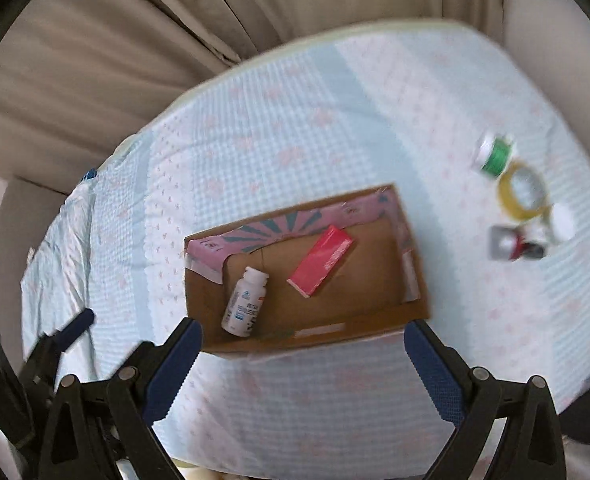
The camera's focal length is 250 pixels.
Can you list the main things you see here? Cardboard box, red packet, bottles, tape roll, patterned cloth, gripper arms
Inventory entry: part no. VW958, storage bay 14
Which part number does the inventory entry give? VW958
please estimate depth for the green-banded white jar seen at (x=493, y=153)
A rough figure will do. 0.27 metres
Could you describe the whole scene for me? An open cardboard box sits on a pale patterned cloth, holding a white bottle and a red packet. A few small containers and a yellowish roll of tape are grouped off to the right. Dark gripper fingers with blue pads reach in from the bottom, and brownish fabric is visible behind the cloth.
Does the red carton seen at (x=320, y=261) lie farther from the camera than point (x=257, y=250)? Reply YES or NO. NO
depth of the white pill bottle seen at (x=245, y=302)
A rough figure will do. 0.35 metres
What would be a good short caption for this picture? Robot gripper above an open box on patterned cloth
